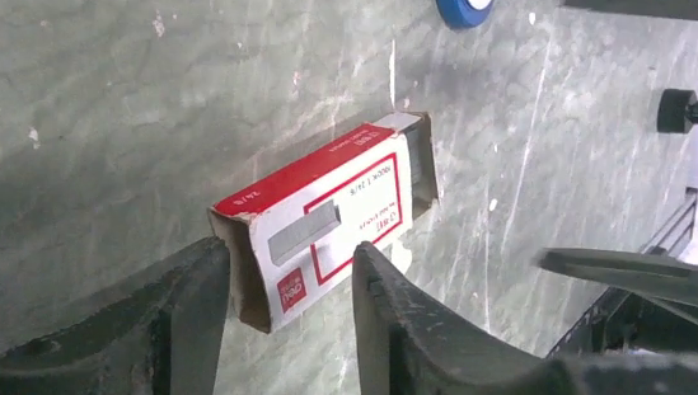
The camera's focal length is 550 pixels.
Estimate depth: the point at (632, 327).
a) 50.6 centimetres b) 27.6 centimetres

a

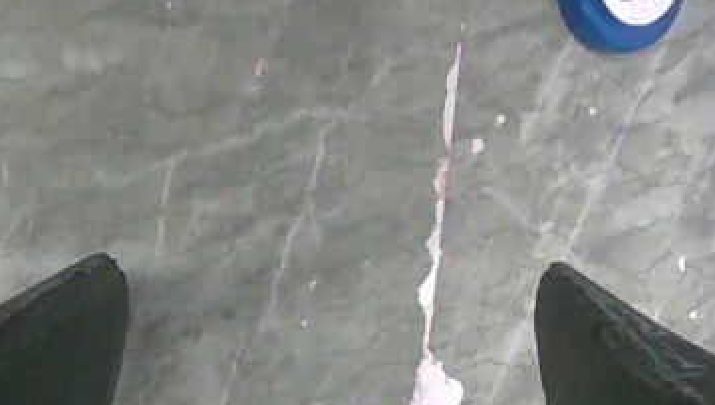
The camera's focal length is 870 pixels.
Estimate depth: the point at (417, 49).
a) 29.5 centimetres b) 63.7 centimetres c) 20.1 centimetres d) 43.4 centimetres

c

